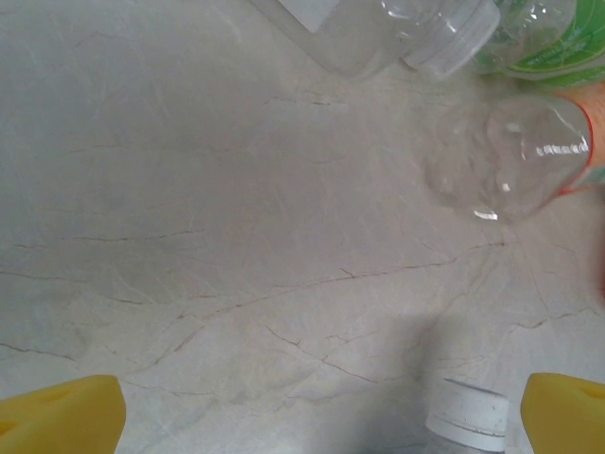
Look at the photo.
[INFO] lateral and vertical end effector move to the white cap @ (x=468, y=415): Right: 6 cm, down: 6 cm
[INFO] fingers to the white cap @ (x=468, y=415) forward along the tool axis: 4 cm
